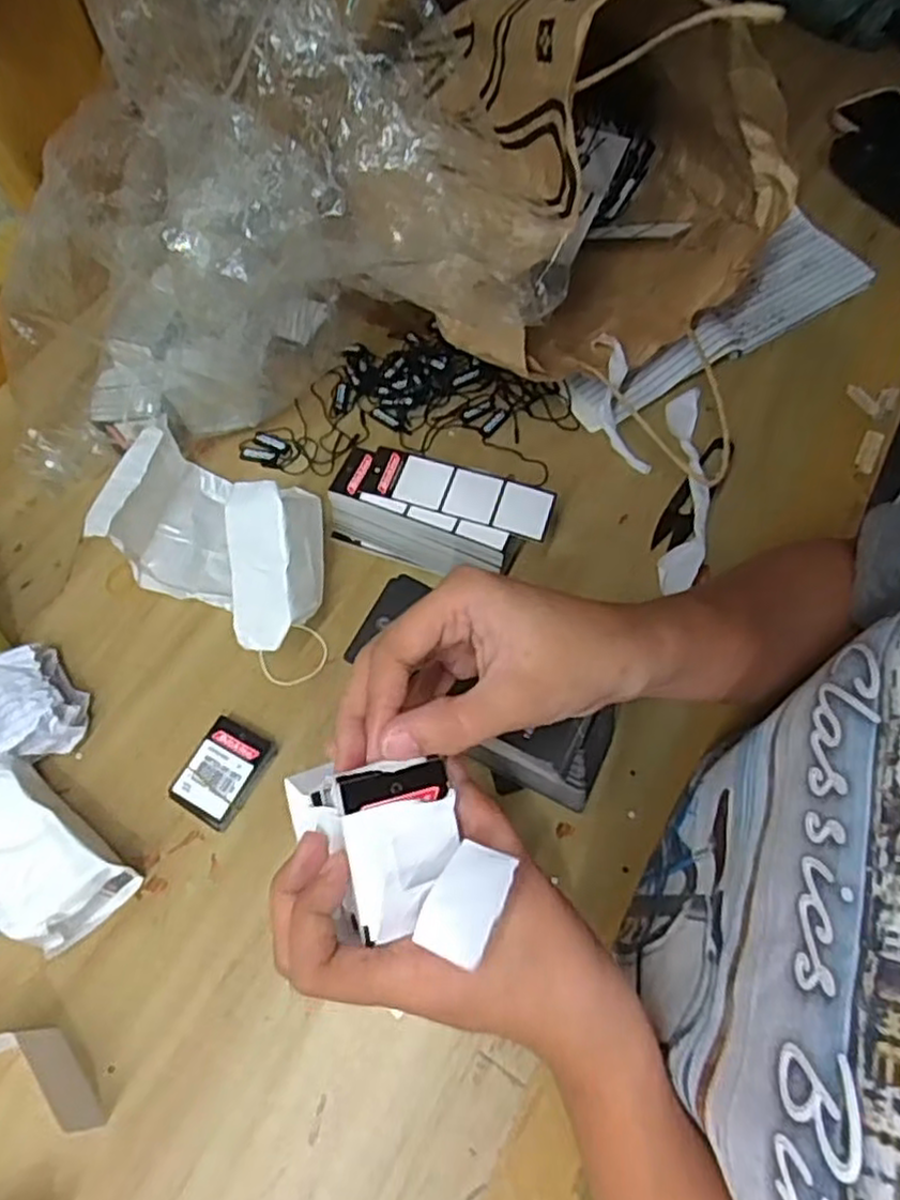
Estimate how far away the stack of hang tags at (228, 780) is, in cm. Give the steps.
Endpoints: (252, 728), (193, 816)
True span ≈ 6.1 cm
Apparent span = √((252 - 193)² + (816 - 728)²) = 106 px
Focal length ≈ 750 px
Distance = focal length × true span / apparent span = 750 × 6.1 / 106 = 43.2 cm
